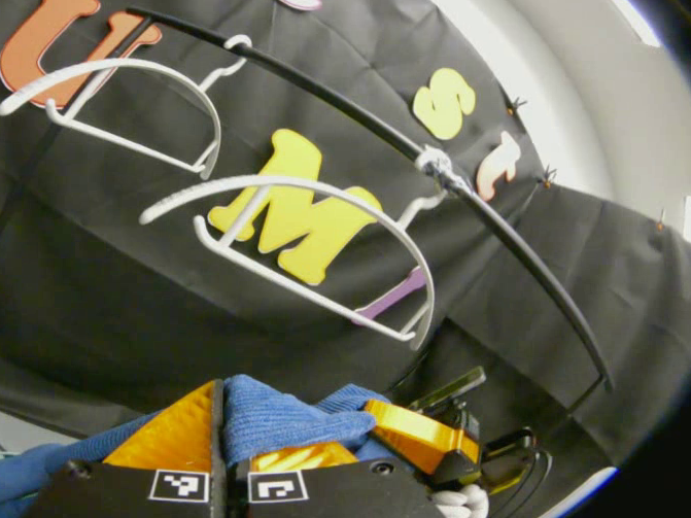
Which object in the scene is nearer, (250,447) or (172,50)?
(250,447)

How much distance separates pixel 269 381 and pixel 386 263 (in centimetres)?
49.2

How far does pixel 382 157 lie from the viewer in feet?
2.401

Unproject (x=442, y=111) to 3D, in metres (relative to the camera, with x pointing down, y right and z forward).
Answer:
(-0.421, 0.290, 0.779)

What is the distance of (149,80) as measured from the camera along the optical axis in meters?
0.427

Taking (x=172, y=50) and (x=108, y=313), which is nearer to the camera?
(x=172, y=50)

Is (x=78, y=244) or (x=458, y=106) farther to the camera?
(x=458, y=106)

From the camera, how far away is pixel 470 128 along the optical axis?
33.88 inches

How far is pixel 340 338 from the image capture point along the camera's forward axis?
912 millimetres

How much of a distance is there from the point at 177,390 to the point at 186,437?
0.892 meters

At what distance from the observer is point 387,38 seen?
24.48 inches

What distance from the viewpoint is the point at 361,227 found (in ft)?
2.525

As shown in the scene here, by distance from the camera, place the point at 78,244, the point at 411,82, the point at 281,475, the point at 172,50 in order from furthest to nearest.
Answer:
the point at 411,82 > the point at 78,244 > the point at 172,50 > the point at 281,475

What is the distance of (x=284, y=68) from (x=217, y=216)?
42.1 cm

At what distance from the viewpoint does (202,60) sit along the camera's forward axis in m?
0.458

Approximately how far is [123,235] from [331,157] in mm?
472

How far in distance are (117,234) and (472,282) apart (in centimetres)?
99.5

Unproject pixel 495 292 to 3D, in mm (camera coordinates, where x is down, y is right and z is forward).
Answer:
(135, 536, 1065)

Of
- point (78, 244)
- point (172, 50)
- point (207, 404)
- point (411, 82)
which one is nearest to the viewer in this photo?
point (207, 404)

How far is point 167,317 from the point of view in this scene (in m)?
0.672

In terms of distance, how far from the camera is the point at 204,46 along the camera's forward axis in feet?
1.472

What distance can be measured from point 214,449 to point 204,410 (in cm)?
2.7

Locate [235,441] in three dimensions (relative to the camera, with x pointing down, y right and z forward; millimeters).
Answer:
(65, -28, 84)
